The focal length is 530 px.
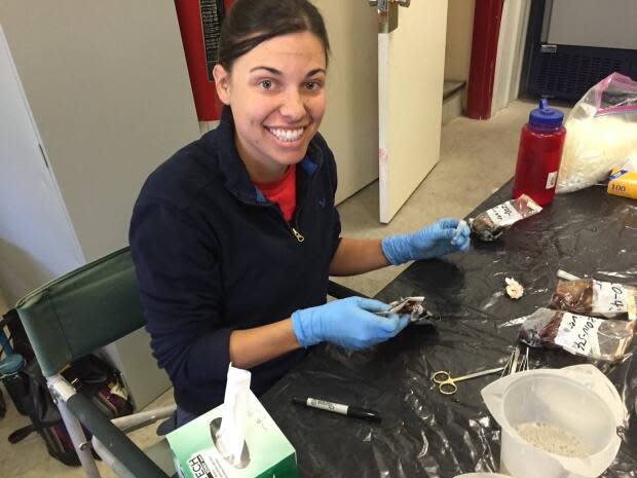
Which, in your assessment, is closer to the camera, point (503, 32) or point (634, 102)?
point (634, 102)

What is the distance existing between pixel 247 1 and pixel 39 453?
1472 mm

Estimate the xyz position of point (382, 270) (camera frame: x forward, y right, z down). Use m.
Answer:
(2.24, 0.27, 0.13)

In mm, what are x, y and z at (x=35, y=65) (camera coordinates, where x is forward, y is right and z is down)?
(1183, -633, -388)

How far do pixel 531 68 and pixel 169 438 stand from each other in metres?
3.73

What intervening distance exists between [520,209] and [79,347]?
0.92 m

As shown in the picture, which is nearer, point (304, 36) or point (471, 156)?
point (304, 36)

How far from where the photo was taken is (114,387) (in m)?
1.64

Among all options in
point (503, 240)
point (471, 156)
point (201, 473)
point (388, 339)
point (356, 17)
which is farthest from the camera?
point (471, 156)

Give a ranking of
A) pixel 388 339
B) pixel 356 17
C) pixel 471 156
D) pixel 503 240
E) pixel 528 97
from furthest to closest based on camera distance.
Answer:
pixel 528 97 > pixel 471 156 > pixel 356 17 > pixel 503 240 > pixel 388 339

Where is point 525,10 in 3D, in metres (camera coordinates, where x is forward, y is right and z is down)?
(3.43, 1.34, -1.48)

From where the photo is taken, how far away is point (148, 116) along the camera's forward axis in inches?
57.1

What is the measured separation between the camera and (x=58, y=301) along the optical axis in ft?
2.91

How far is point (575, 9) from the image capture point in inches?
128

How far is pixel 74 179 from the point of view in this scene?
4.37 ft

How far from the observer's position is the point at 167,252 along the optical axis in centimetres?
83

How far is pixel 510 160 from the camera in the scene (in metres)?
3.00

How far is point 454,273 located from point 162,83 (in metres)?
0.95

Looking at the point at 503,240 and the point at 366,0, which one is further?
the point at 366,0

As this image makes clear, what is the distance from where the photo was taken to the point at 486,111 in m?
3.52

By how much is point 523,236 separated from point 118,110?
3.40 feet

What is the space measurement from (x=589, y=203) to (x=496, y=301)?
463 mm

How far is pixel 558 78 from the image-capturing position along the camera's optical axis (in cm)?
355
